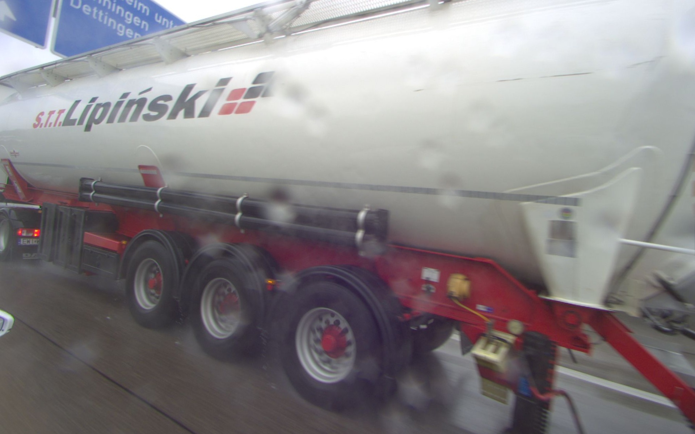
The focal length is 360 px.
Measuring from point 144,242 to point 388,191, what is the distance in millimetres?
3942

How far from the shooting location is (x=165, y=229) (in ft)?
16.5

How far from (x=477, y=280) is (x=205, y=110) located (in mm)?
3424

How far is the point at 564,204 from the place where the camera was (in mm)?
2215

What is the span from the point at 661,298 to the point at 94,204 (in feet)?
24.2

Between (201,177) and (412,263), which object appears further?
(201,177)

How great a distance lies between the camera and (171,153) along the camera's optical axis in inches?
169

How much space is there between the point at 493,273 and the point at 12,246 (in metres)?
7.42

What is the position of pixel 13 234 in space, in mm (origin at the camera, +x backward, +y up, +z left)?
(-5967, -129, 5600)

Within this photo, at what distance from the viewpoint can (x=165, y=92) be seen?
4304mm

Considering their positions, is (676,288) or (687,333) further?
(687,333)

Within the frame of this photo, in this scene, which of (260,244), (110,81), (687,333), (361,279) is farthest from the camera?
(110,81)

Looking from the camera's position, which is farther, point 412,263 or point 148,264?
point 148,264

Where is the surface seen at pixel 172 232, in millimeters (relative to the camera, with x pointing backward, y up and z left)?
(-4899, -72, 2428)

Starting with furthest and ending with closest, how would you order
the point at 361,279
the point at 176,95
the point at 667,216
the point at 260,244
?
the point at 176,95, the point at 260,244, the point at 361,279, the point at 667,216

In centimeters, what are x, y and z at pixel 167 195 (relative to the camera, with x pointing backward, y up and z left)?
(-425, 35, 217)

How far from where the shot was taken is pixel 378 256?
3147mm

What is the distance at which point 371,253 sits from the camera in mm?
3159

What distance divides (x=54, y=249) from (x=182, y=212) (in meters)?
3.79

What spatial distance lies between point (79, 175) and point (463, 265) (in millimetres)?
6207

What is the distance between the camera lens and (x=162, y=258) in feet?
14.1

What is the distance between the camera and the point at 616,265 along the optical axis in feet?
7.35

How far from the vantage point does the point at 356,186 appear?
3.01 meters
